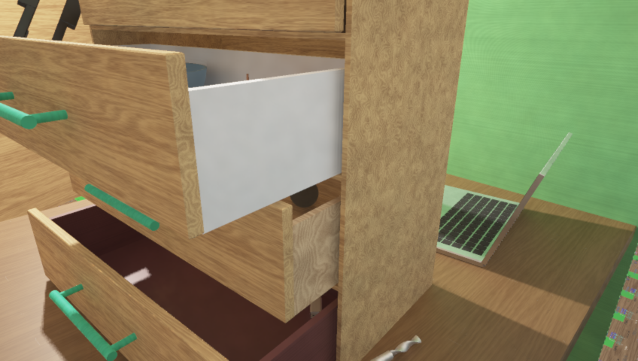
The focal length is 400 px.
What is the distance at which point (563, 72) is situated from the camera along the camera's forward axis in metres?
0.863

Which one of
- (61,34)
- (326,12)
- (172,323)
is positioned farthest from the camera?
(61,34)

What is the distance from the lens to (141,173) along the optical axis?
282 mm

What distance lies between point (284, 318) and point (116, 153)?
0.202 m

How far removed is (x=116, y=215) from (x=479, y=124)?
847 mm

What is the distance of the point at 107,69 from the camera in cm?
27.0

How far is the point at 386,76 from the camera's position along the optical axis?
389mm

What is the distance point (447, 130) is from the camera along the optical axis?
1.776 ft

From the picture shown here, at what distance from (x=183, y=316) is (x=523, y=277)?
1.764ft

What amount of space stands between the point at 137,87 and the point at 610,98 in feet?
2.978

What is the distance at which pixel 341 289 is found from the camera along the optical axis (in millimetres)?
425

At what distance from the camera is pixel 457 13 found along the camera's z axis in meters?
0.477

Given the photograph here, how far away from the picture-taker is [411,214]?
516 mm

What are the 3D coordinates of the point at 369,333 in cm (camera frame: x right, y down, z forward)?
(6.2, 19.1, 50.3)

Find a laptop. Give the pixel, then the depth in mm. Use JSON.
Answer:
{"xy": [481, 219], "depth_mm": 833}

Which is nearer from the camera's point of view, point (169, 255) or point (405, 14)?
point (405, 14)

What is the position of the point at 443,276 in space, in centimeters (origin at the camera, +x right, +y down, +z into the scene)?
(20.6, 15.9, 67.0)

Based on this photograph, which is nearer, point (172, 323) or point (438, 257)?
point (172, 323)
